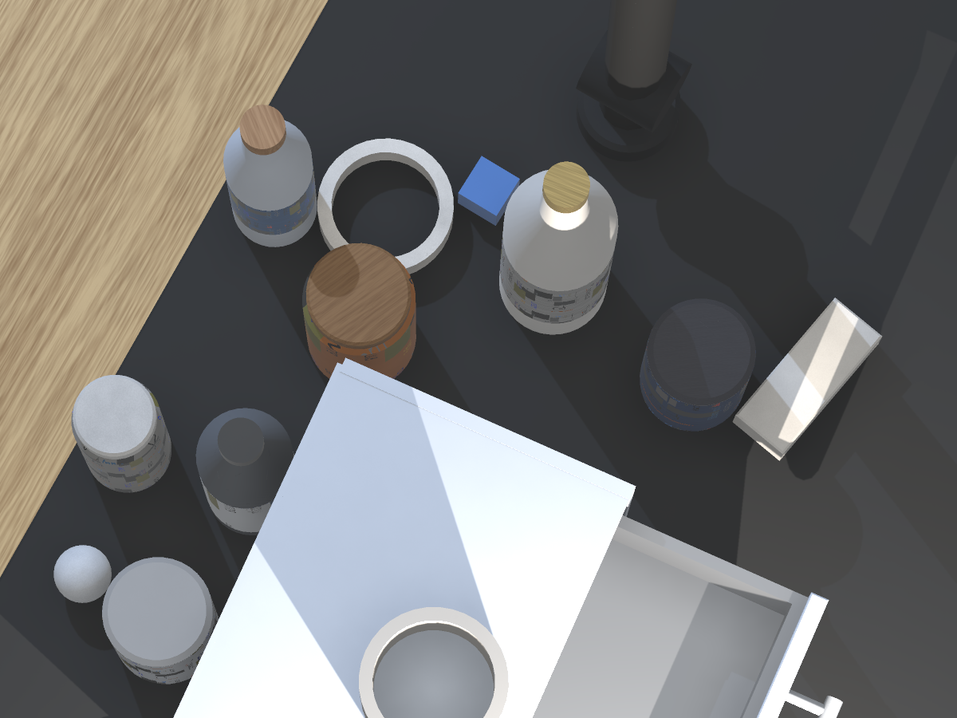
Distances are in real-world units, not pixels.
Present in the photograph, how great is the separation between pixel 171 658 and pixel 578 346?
378 mm

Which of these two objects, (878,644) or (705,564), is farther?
(878,644)

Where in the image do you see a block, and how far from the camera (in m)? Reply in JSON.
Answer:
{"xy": [807, 379], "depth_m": 2.965}

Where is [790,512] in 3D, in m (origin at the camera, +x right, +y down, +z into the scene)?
(0.218, 0.107, 2.978)

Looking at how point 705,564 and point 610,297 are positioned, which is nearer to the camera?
point 705,564

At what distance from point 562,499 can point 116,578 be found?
33.7 cm

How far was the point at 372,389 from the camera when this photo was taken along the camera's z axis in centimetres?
271.7

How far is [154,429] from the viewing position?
2.845 meters

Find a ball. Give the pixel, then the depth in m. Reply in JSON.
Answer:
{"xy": [82, 574], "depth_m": 2.924}

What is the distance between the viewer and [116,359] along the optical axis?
380.2cm

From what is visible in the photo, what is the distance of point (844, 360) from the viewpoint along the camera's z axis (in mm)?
2967

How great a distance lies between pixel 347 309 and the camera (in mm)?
2848

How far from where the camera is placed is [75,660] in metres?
2.953

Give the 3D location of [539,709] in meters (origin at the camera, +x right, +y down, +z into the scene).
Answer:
(0.040, 0.227, 2.764)

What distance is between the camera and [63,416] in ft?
12.440

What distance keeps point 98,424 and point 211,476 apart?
0.085 m

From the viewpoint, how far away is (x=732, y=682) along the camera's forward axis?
2.769 m

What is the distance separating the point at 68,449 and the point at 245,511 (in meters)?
0.946
